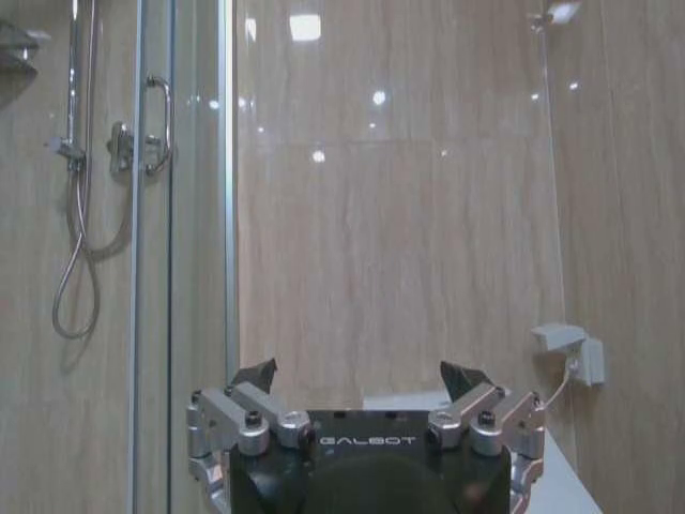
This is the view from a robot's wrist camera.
1. Give the depth of the spot at (289, 223) relative to the camera.
roughly 112.6cm
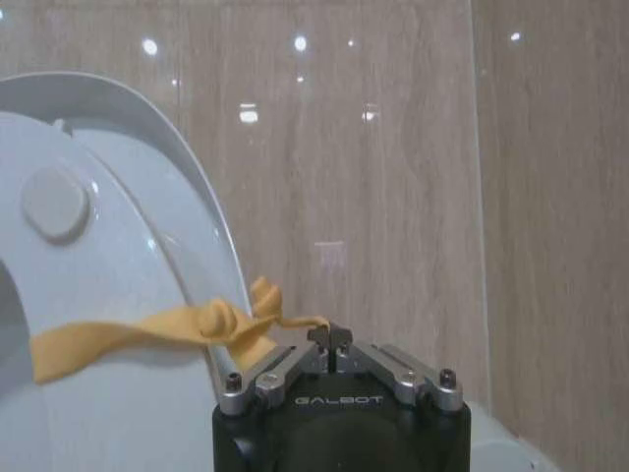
2. Give the depth of the spot at (325, 220) relative to the camera.
roughly 47.0cm
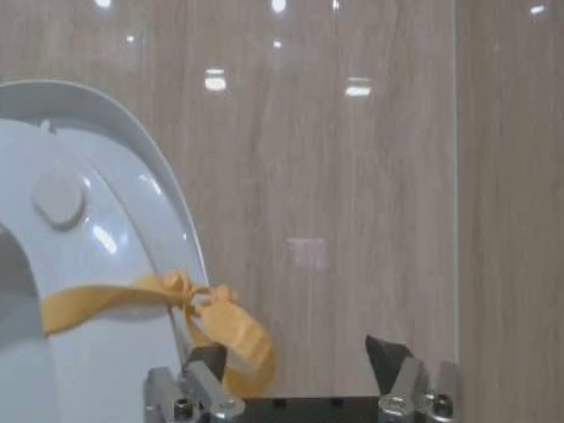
3. Give the depth of the spot at (316, 123) relative to the camera.
roughly 57.4cm
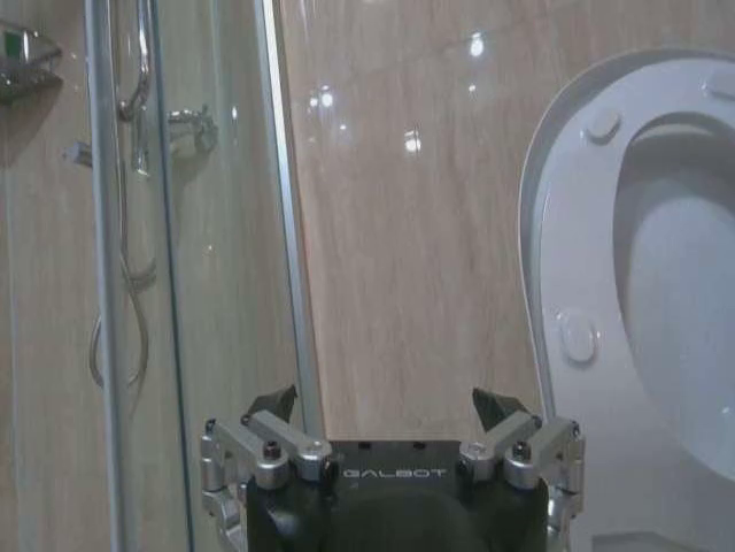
4. Give the depth of the spot at (49, 240) relative to the camera.
roughly 101.8cm
